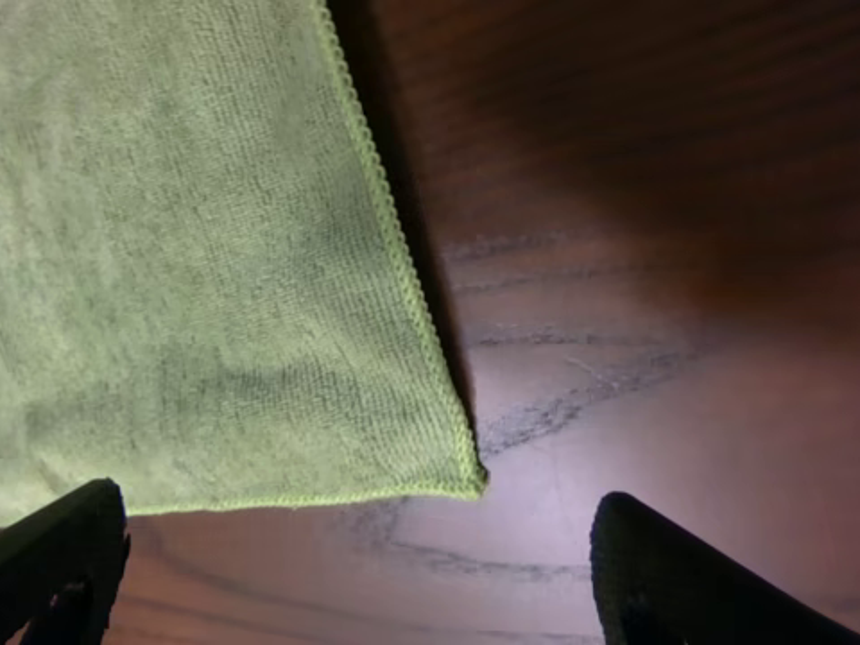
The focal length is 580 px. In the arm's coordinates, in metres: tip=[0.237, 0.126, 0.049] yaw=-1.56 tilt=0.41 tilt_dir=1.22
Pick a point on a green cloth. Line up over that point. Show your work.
Green cloth: at (104, 294)
Going straight down, the gripper lands at: (445, 398)
Gap right in the picture: about -0.115 m
Gap up in the picture: about 0.014 m
Picture right, in the arm's axes = (cos(yaw), sin(yaw)) = (cos(-1.56), sin(-1.56)) = (0.011, -1.000)
Picture up, in the arm's axes = (-sin(yaw), cos(yaw)) = (1.000, 0.011)
Move = gap right * picture right + gap up * picture up = -0.115 * (0.011, -1.000) + 0.014 * (1.000, 0.011) = (0.013, 0.115) m
Target = tip + move = (0.237, 0.126) + (0.013, 0.115) = (0.250, 0.241) m
Length of the move = sqrt(0.013^2 + 0.115^2) = 0.116 m
Lined up to begin with (within 0.02 m)? 0.116 >= 0.02, so no
